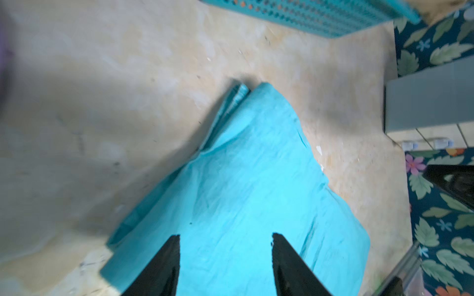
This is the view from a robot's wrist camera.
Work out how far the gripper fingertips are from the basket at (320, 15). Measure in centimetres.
27.3

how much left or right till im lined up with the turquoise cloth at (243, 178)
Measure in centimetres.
1.1 right

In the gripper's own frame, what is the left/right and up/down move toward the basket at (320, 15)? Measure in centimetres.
11.7 right, 13.6 up

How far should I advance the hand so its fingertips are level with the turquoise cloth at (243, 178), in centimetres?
6.3

